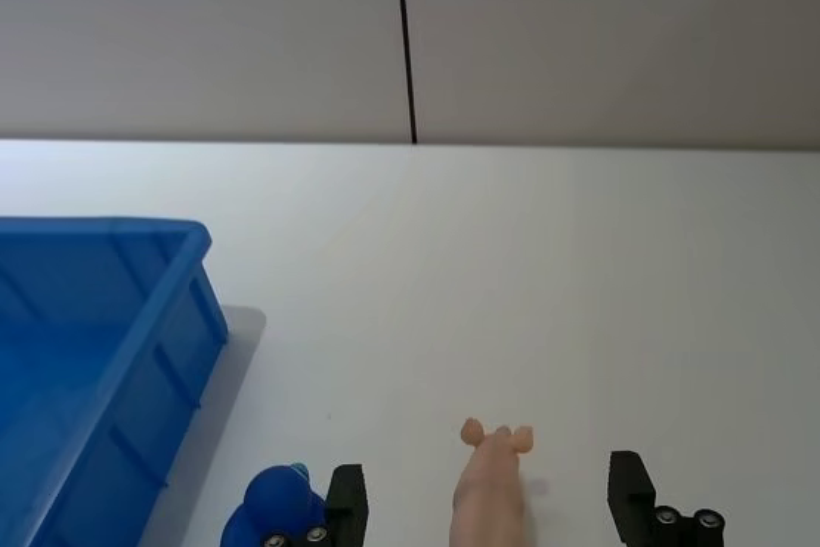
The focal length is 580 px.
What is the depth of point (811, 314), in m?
0.365
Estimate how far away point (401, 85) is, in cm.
48.2
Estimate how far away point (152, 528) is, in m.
0.265
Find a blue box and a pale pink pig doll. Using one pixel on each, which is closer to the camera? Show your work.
Blue box: at (113, 327), depth ~ 34.8 cm
Pale pink pig doll: at (488, 535), depth ~ 22.1 cm
Compare the depths: 22.1 < 34.8
Closer to the camera: pale pink pig doll
